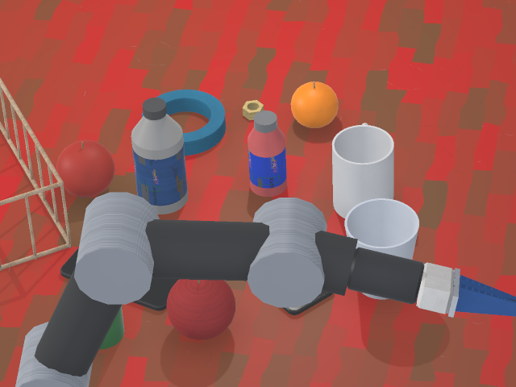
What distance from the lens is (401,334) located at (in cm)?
243.5

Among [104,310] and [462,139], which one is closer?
[104,310]

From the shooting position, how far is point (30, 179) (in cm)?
267.3

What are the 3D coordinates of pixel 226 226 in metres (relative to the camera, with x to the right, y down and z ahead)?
(-0.033, 0.035, 2.120)

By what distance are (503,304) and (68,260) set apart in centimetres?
65.7

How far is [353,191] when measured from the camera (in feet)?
8.391

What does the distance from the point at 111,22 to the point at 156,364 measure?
70.1cm

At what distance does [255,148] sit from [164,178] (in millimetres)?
124

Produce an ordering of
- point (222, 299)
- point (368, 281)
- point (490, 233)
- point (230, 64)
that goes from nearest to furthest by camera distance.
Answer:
1. point (368, 281)
2. point (222, 299)
3. point (490, 233)
4. point (230, 64)

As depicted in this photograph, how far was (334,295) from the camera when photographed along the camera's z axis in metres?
2.491

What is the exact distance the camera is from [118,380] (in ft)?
7.863

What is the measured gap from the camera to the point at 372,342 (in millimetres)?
2427

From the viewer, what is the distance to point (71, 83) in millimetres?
2834

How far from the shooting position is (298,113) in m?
2.708

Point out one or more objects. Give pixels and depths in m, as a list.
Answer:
- bottle (267,156): 2.589 m
- mug (361,166): 2.527 m

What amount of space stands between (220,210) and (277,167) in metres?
0.094

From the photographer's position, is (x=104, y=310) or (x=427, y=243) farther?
(x=427, y=243)

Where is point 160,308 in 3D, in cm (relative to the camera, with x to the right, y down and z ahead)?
(-12.0, 14.2, 247.8)
